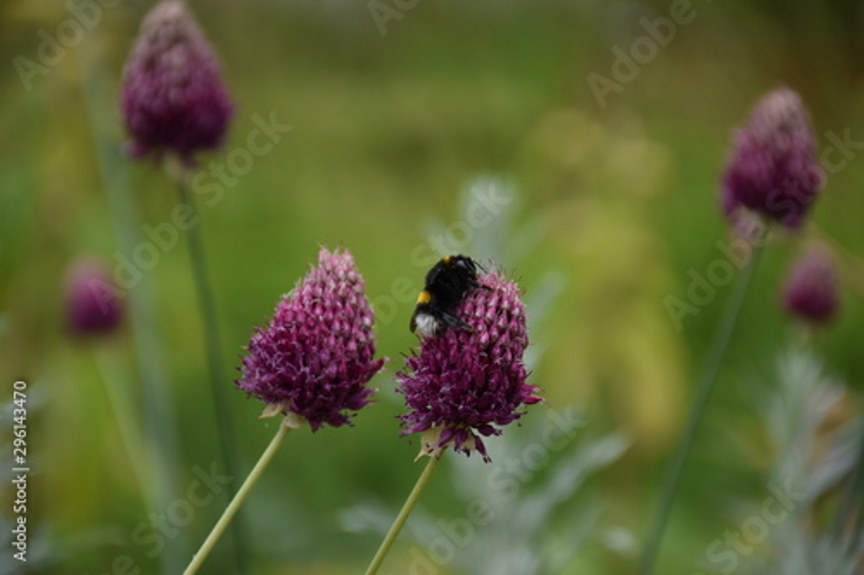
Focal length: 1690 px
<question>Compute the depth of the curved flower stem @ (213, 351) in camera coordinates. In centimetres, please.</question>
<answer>Estimated at 41.7 cm.</answer>
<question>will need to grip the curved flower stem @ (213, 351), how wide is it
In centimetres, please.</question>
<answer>Maybe 0.3 cm.</answer>
